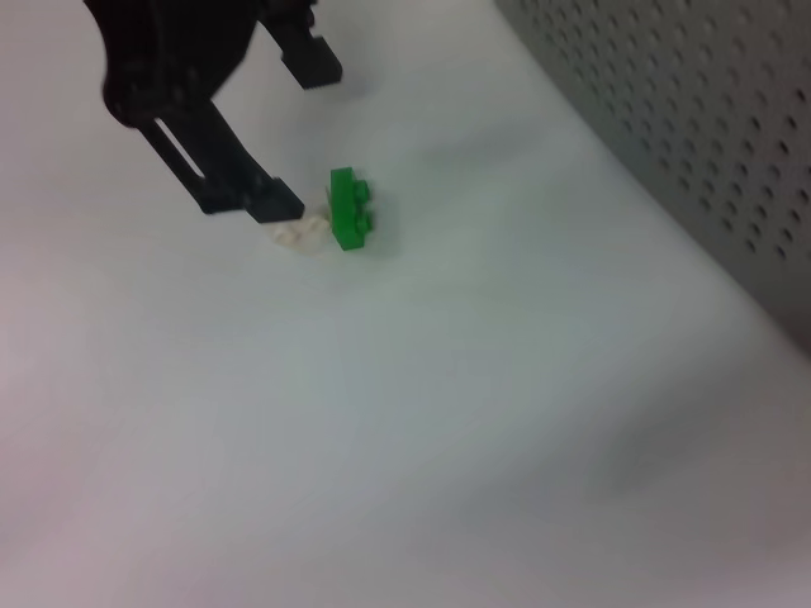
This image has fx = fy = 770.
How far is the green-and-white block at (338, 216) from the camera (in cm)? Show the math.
Actual size ≈ 4.1 cm
Endpoints: (297, 250), (370, 191)
Apparent size = √((370 - 297)² + (250 - 191)²) = 94 px
Distance from the camera = focal length × actual size / apparent size = 770 × 4.1 / 94 = 33.6 cm
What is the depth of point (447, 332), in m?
0.30
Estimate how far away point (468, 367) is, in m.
0.29
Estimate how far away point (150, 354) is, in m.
0.33
